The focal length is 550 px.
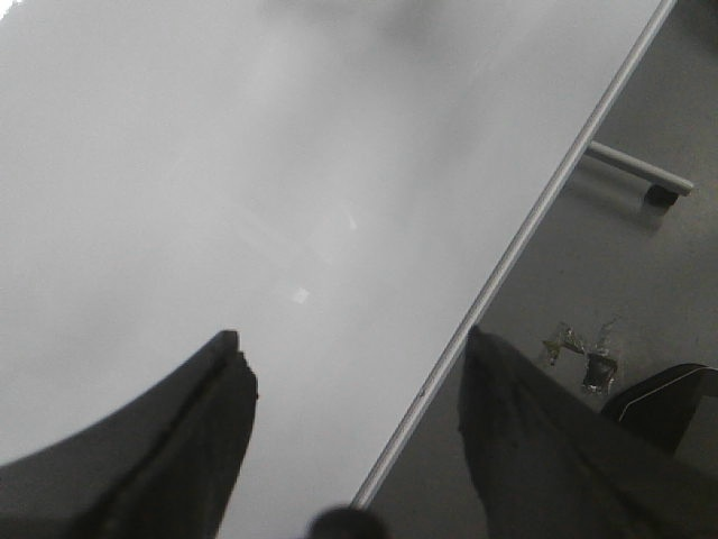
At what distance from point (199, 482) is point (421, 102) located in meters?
0.327

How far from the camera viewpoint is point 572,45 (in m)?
0.457

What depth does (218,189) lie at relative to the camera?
1.001 ft

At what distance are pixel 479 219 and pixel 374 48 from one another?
0.160m

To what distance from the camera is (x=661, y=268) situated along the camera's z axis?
3.632ft

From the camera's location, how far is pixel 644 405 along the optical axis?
35.96 inches

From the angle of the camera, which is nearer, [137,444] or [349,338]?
[137,444]

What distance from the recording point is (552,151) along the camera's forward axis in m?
0.470

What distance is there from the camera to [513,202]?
0.455 meters

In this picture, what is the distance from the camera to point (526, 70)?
0.431m

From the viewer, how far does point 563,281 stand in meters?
1.126

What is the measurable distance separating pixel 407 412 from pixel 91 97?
1.000ft

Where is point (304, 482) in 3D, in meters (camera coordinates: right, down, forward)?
(-0.038, 0.162, 0.378)

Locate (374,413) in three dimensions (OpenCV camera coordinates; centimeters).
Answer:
(1.0, 12.4, 40.6)

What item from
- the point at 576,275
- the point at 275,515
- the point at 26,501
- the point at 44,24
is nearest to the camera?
the point at 26,501

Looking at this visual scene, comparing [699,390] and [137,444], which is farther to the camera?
[699,390]

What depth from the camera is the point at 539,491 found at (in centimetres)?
8.3

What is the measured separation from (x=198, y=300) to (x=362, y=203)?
0.123 meters

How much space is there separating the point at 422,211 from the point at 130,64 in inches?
8.24

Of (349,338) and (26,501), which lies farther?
(349,338)

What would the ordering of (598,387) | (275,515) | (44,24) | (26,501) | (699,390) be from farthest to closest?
(598,387), (699,390), (275,515), (44,24), (26,501)

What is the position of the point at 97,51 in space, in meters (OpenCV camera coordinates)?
(-0.134, -0.099, 0.283)

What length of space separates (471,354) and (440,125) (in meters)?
0.299
